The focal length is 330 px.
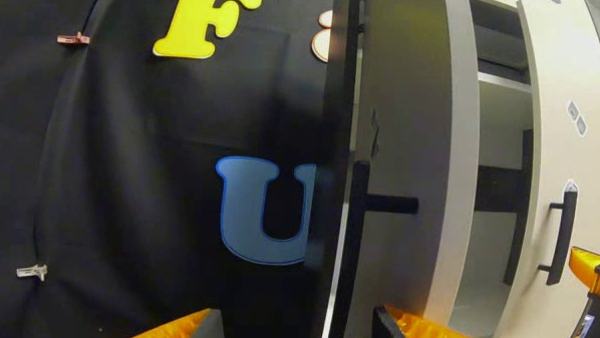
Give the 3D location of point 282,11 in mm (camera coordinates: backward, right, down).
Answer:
(-841, -51, -526)

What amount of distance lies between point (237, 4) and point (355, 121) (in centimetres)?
70.3

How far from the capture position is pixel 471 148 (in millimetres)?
127

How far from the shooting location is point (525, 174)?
0.661m

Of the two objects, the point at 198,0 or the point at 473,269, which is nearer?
the point at 473,269

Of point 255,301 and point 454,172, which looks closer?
point 454,172

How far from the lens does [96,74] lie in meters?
0.749

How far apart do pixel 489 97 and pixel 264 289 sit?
76.5cm

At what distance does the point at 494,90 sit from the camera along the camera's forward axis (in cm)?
45.7

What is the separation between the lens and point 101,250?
0.752m

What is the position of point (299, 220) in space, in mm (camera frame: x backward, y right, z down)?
(-838, -1, 154)

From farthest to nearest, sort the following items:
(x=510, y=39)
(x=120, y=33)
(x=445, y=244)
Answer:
(x=120, y=33) > (x=510, y=39) > (x=445, y=244)

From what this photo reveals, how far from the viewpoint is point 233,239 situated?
0.822m

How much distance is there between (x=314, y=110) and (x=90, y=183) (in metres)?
0.660

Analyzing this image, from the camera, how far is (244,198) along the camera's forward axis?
825 millimetres

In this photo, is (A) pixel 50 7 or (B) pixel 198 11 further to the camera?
(B) pixel 198 11

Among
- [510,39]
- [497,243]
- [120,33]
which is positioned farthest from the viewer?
[120,33]

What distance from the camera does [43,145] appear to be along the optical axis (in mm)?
668

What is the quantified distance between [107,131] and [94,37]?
346mm

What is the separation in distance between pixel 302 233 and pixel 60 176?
0.711 metres

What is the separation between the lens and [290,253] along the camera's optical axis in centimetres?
84.0

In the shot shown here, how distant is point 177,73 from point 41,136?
43.4 centimetres

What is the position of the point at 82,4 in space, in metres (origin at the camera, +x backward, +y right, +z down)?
(-0.676, -0.651, -0.555)
